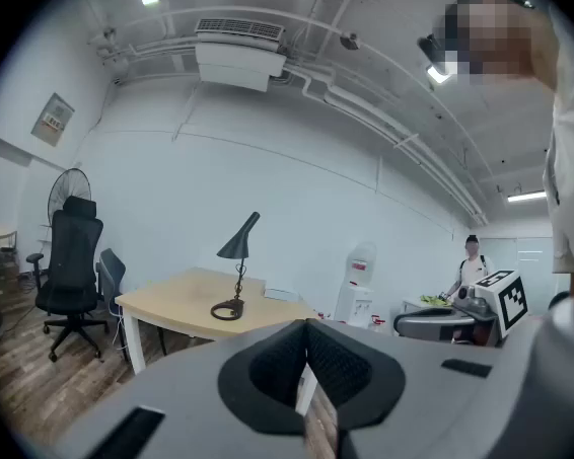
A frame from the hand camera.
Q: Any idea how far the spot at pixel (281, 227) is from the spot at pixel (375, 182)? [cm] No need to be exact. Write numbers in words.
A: one hundred forty-four centimetres
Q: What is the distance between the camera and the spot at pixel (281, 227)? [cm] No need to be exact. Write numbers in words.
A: one hundred fifty-eight centimetres
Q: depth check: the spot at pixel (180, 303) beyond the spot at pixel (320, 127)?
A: no
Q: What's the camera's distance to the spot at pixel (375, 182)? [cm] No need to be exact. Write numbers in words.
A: one hundred eighty-seven centimetres
